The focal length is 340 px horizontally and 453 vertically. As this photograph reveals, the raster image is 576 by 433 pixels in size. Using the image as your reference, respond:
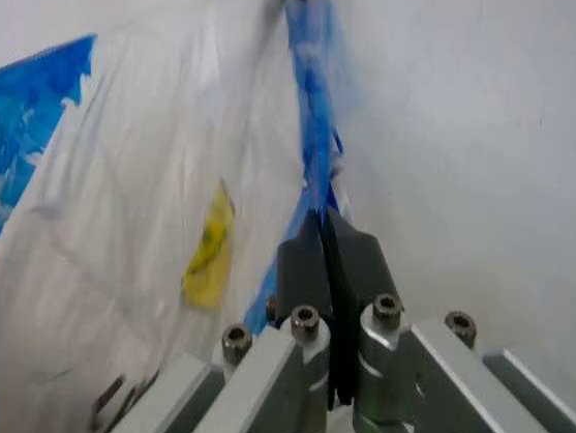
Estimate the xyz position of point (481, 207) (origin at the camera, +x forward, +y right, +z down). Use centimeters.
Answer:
(34.4, 19.8, -0.7)

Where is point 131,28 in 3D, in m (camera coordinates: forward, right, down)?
(0.446, -0.208, -0.188)

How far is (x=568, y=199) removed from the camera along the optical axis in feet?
1.038

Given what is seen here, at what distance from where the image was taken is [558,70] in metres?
0.300

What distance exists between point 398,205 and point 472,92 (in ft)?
0.357

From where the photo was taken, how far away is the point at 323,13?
0.361 m

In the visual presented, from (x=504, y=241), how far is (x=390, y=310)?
0.320 m

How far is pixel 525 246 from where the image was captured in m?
0.337

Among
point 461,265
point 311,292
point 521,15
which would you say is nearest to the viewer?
point 311,292

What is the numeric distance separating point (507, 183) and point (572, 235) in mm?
69

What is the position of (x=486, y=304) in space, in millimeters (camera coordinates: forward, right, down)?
(361, 215, 71)

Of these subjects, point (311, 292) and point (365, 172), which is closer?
point (311, 292)

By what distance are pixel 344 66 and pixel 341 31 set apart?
0.089ft

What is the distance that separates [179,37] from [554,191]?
433 millimetres

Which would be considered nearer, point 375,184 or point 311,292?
point 311,292

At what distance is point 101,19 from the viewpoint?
46.5cm

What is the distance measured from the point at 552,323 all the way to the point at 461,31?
24.0cm

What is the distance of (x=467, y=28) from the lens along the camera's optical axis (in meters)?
0.318

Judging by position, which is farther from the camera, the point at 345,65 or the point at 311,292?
the point at 345,65

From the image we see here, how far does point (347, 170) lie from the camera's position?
1.259 ft

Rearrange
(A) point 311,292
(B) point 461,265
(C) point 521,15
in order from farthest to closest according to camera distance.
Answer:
(B) point 461,265
(C) point 521,15
(A) point 311,292

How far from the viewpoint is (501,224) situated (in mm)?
341

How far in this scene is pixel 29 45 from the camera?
526 mm
